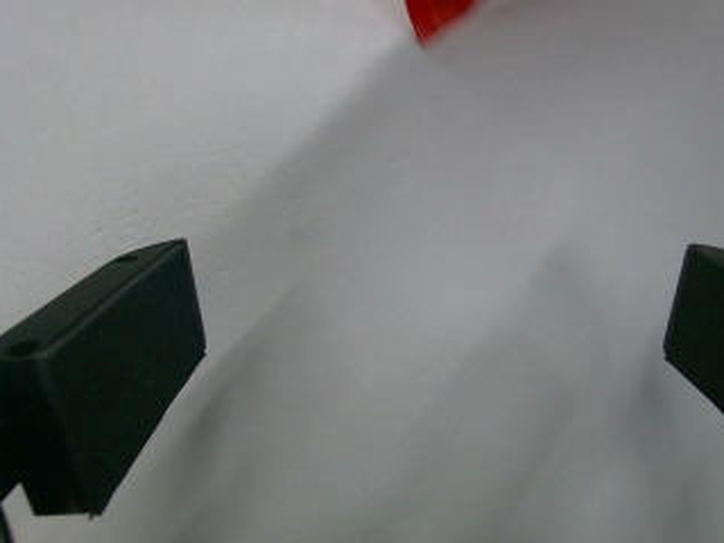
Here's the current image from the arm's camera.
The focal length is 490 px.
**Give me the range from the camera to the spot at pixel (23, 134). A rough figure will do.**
The z-distance from the camera to the spot at pixel (23, 134) is 144 mm.

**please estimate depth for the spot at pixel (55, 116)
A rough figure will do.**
The distance from the camera to the spot at pixel (55, 116) is 147 mm.

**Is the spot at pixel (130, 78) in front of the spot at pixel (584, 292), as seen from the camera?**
no

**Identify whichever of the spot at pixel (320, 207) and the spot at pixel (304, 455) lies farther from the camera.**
Seen from the camera, of the spot at pixel (320, 207) and the spot at pixel (304, 455) the further one is the spot at pixel (320, 207).

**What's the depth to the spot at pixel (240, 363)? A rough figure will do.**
The spot at pixel (240, 363) has a depth from the camera of 118 mm.

